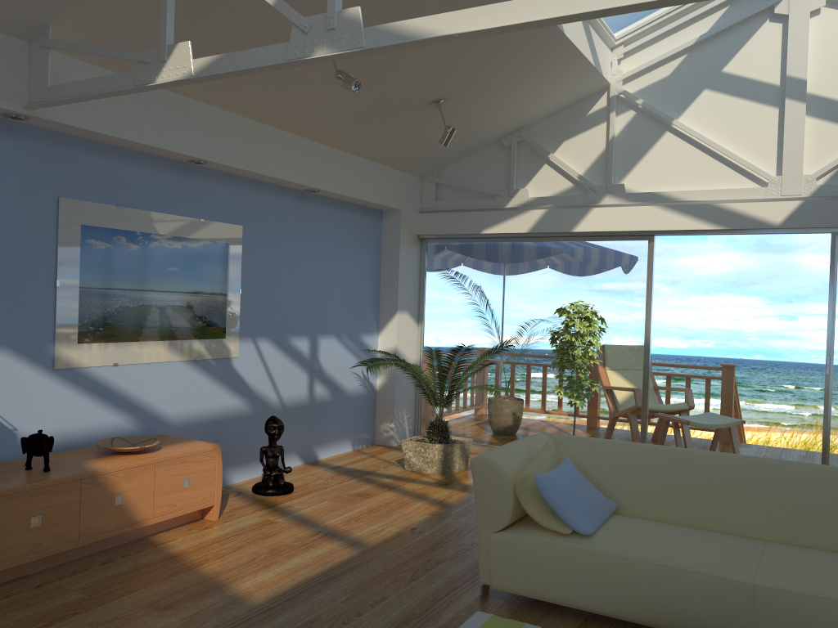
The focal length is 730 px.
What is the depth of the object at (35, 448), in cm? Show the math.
Endpoints: (43, 433), (43, 471)
Physical size ≈ 18.5 cm
Size in pixels = 471 − 433 = 38 px
Distance = focal length × physical size ÷ size in pixels = 730 × 18.5 ÷ 38 = 355.4 cm
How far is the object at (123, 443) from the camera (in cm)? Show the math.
Endpoints: (96, 442), (159, 442)
Physical size ≈ 35.1 cm
Size in pixels = 159 − 96 = 63 px
Distance = focal length × physical size ÷ size in pixels = 730 × 35.1 ÷ 63 = 406.7 cm
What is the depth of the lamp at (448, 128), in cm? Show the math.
Endpoints: (439, 99), (448, 146)
Physical size ≈ 36.7 cm
Size in pixels = √((448 − 439)² + (146 − 99)²) = 48 px
Distance = focal length × physical size ÷ size in pixels = 730 × 36.7 ÷ 48 = 558.1 cm
